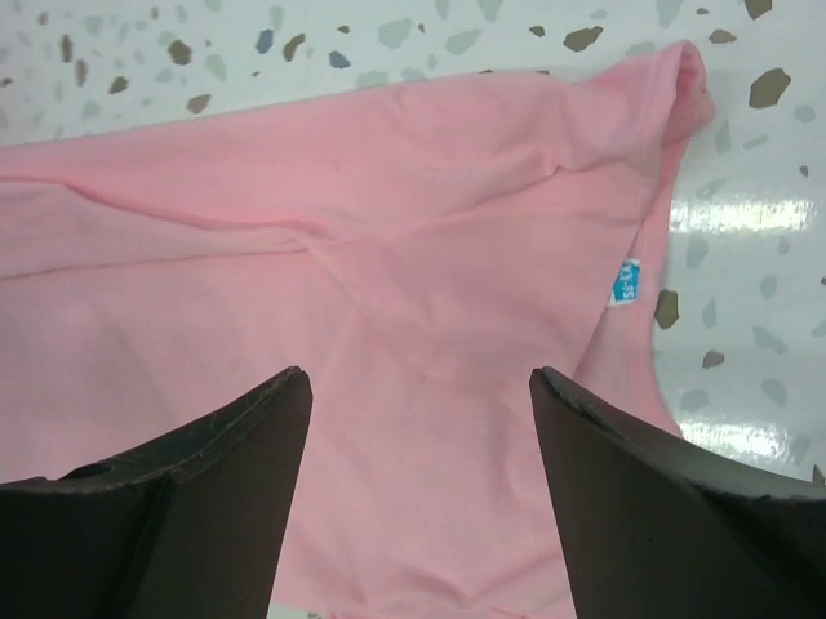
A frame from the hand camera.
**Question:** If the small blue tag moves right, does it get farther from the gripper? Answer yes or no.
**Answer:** yes

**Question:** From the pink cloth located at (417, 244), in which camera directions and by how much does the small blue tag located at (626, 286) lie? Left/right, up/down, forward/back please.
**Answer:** right by 4.4 inches, down by 1.1 inches, back by 1.4 inches

